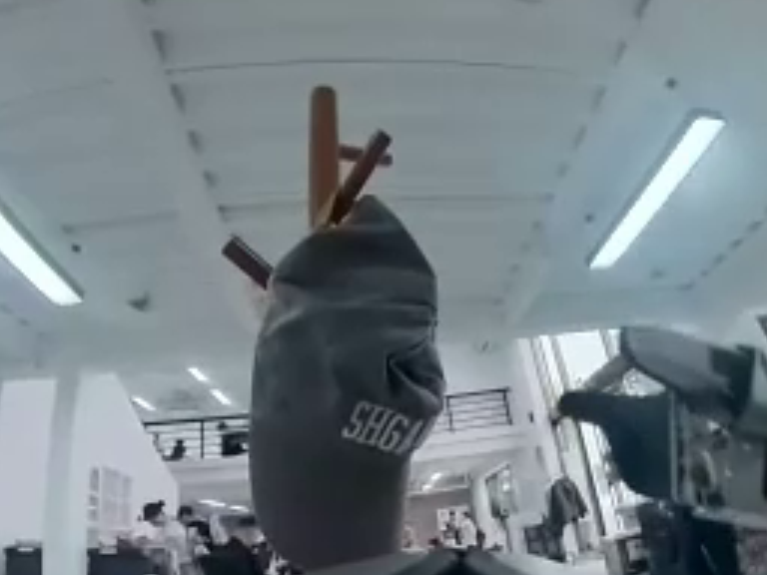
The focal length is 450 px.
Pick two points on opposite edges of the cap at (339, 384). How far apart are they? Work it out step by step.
True size ≈ 12.1 cm
Edges: (253, 384), (444, 384)
Size in pixels = 444 - 253 = 191 px
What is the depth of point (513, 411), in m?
5.227
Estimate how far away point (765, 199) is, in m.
2.822
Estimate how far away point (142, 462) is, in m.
4.801
